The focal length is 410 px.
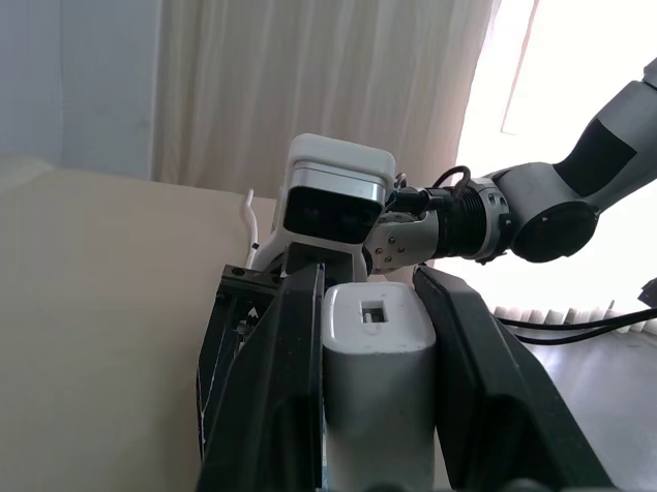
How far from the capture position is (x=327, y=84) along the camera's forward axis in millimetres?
1235

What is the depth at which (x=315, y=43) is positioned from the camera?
47.22 inches

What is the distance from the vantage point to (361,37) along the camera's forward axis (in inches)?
47.81

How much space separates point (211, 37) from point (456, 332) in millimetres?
1301

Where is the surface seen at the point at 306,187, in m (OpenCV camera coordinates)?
(-0.009, -0.024, 0.165)

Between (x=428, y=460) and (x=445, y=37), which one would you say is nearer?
(x=428, y=460)

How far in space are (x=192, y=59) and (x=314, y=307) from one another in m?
1.319

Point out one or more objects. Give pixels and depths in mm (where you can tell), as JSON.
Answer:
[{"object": "window", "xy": [576, 82]}, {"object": "charger", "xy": [378, 361], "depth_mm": 72}]

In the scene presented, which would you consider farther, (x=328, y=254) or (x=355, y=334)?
(x=328, y=254)

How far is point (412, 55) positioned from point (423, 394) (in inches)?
53.35

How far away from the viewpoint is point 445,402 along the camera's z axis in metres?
0.071

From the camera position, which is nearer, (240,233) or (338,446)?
(338,446)

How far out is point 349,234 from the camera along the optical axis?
18.1 cm

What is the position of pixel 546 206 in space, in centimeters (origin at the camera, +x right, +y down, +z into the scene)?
(15.8, -2.9, 29.3)

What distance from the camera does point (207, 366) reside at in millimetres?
158

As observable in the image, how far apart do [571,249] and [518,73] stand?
1.452 meters

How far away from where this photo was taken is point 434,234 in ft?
0.983

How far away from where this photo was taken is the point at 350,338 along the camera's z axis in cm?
7.5
